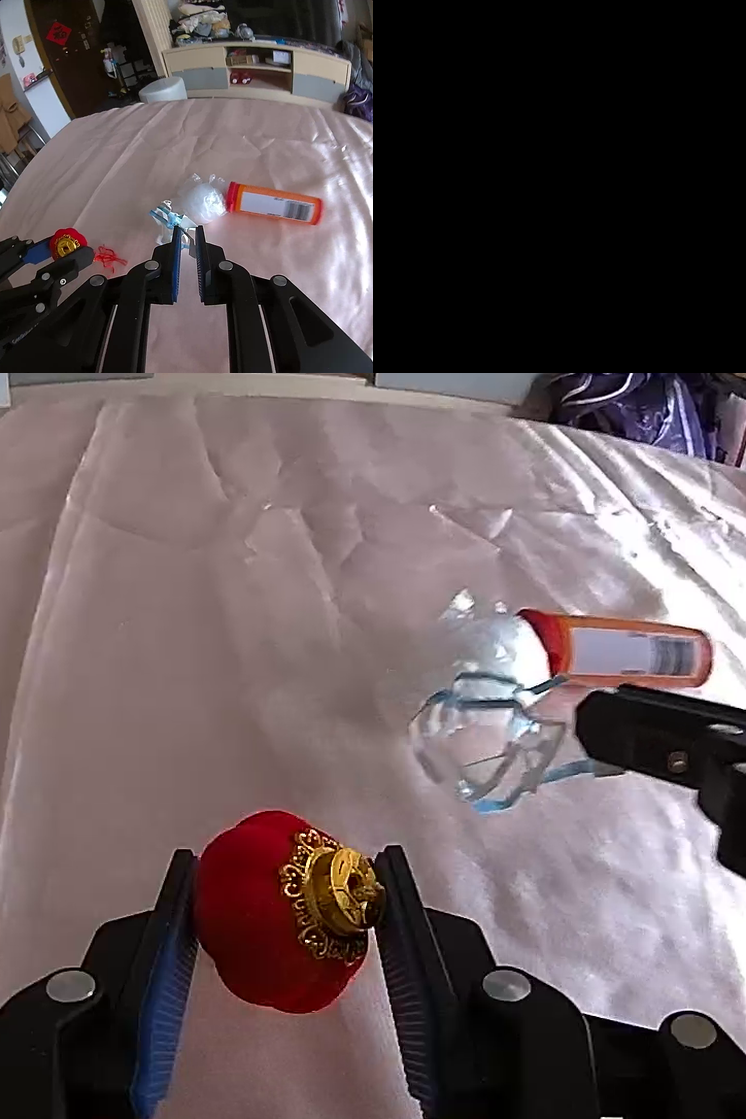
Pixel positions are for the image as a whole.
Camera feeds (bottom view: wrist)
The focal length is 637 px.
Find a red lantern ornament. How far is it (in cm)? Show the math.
Location: (280, 926)
Edge pixels: (194, 890), (367, 932)
Size in the image = √((367 − 194)² + (932 − 890)²) = 178 px
Physical size ≈ 2.9 cm
Depth = focal length × physical size ÷ size in the image = 637 × 2.9 ÷ 178 = 10.4 cm
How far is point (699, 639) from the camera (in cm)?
23.2
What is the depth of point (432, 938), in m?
0.08
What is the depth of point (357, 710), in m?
0.22
